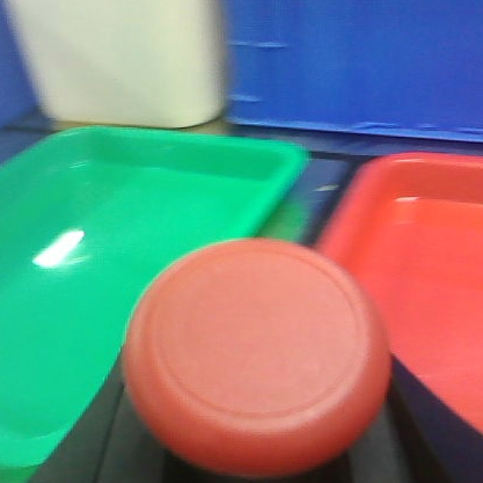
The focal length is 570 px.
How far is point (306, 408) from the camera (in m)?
0.071
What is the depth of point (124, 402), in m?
0.091
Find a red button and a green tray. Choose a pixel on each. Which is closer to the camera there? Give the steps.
Red button: at (258, 361), depth ≈ 7.5 cm
Green tray: at (14, 284), depth ≈ 40.5 cm
Comparison: 7.5 < 40.5
Answer: red button
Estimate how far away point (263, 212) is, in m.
0.411
